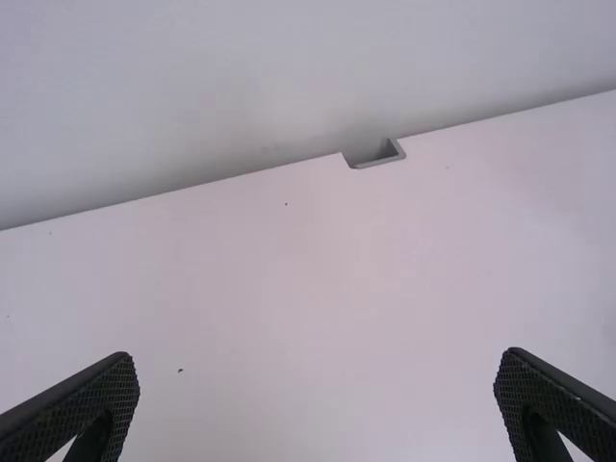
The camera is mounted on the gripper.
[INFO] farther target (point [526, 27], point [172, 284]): Point [526, 27]
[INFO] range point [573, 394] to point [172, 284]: 300 mm
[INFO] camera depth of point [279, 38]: 316 mm
